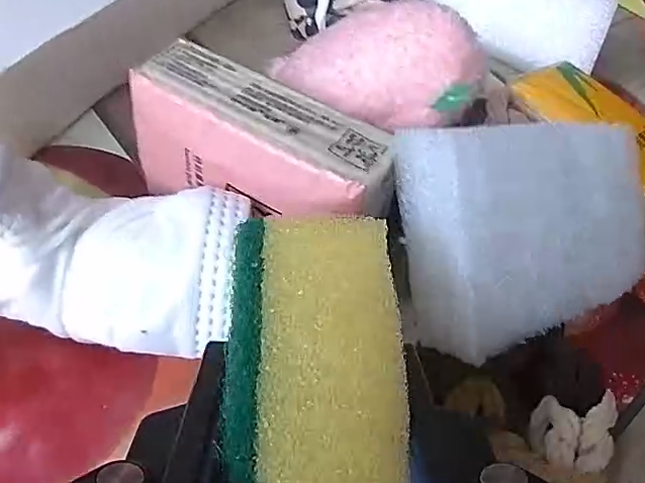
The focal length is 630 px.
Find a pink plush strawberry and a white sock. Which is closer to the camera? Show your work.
Pink plush strawberry: at (386, 61), depth ≈ 17.8 cm
White sock: at (93, 263), depth ≈ 14.1 cm
Compare the depths: 14.1 < 17.8
Closer: white sock
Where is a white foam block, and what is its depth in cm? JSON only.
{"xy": [518, 232], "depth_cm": 13.4}
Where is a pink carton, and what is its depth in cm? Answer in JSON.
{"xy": [255, 141], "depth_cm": 14.8}
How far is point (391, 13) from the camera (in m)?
0.185
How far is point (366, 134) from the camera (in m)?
0.150
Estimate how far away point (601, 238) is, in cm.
14.7
